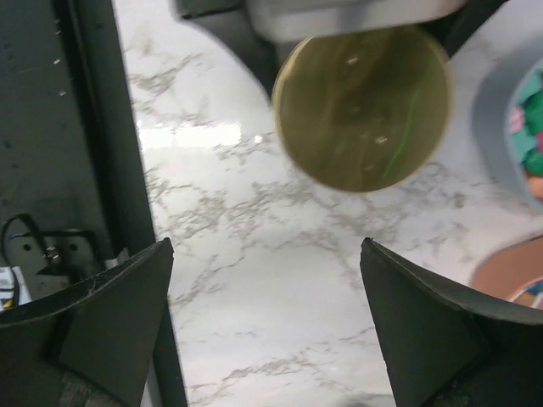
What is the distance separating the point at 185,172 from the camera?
244mm

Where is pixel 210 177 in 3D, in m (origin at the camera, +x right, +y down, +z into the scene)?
(-0.043, -0.020, 0.244)

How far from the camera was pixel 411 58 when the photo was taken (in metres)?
0.145

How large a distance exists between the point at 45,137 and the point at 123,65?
8.3 centimetres

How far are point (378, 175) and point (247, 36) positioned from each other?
88 millimetres

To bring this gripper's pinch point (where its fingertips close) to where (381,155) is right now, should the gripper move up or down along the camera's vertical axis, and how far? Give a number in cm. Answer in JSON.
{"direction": "up", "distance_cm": 4.4}

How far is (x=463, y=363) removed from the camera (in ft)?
0.236

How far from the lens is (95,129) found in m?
0.246

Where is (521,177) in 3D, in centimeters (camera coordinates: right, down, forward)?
(14.0, -1.5, 18.2)

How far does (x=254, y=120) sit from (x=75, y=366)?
0.181 metres

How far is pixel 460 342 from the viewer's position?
73 millimetres

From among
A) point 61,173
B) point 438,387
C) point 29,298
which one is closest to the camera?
point 438,387

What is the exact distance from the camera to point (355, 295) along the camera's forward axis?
271mm

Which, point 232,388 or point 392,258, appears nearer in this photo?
point 392,258

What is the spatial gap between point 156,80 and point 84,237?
0.454ft

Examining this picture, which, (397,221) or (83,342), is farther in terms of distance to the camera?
(397,221)

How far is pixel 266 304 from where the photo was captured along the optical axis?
0.282 metres

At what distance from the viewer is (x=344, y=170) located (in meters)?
0.164

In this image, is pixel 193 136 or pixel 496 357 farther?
pixel 193 136

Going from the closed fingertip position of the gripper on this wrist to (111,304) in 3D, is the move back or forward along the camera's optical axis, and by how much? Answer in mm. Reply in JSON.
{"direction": "back", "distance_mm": 56}

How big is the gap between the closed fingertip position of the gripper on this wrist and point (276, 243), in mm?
111

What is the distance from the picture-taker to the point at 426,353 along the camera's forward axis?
89mm

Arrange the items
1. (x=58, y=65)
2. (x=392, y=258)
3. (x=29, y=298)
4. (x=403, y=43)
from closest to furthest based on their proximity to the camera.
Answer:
(x=392, y=258) < (x=403, y=43) < (x=58, y=65) < (x=29, y=298)

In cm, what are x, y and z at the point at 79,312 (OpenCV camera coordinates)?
(-4.5, 2.6, 7.8)

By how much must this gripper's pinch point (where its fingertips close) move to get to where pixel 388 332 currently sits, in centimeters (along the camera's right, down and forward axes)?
(4.4, 2.5, -3.1)

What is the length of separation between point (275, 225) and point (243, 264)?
4.4 centimetres

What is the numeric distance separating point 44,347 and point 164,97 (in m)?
0.191
